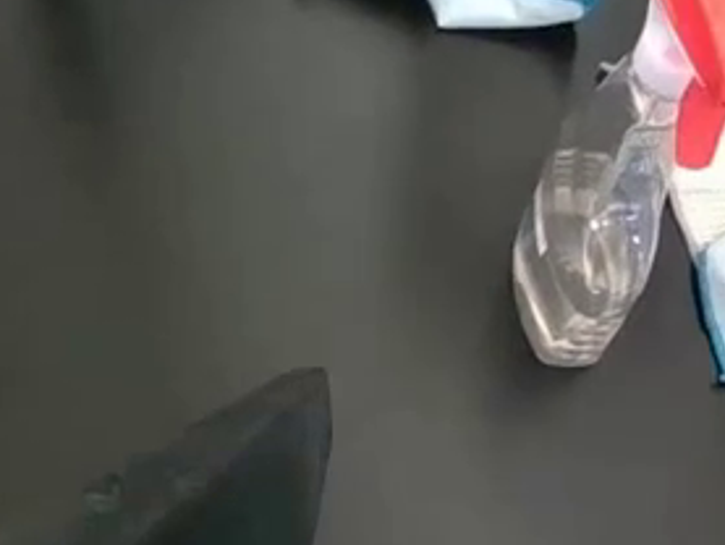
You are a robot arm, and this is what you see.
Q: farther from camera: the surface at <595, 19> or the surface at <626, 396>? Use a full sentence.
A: Comparing the surface at <595, 19> with the surface at <626, 396>, the object at greater depth is the surface at <595, 19>.
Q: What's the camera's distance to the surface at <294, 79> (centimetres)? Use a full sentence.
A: Relative to the camera, the surface at <294, 79> sits at a depth of 58.0 cm.
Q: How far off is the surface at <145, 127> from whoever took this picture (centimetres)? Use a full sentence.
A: The distance between the lens and the surface at <145, 127> is 56.2 cm.
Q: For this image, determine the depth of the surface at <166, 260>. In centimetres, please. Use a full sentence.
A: In camera coordinates, the surface at <166, 260> has a depth of 51.9 cm.
